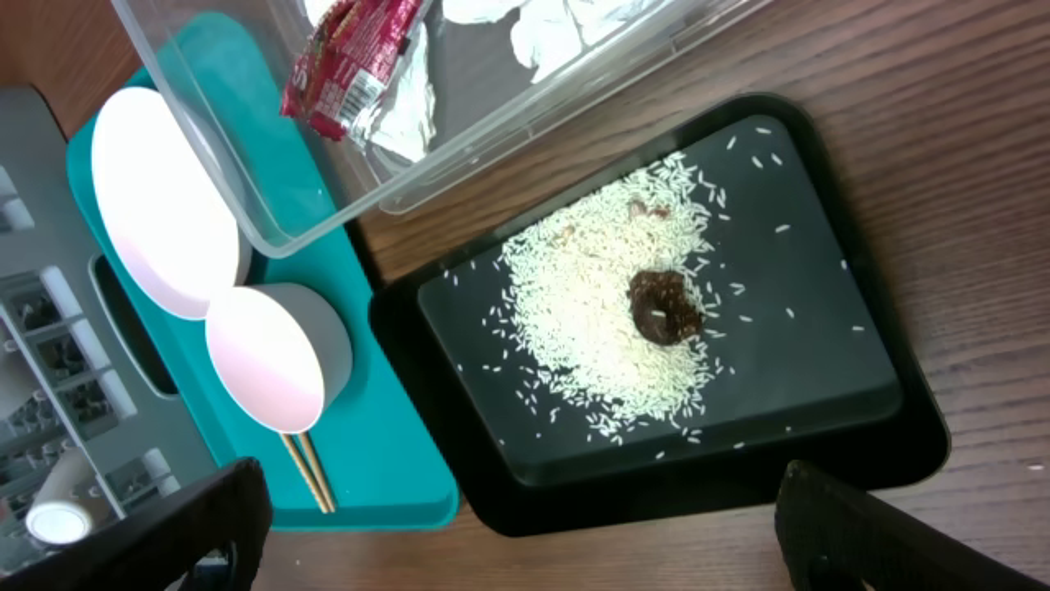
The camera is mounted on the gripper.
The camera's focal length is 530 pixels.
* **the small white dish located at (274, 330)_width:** 12 cm
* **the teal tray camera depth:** 45 cm
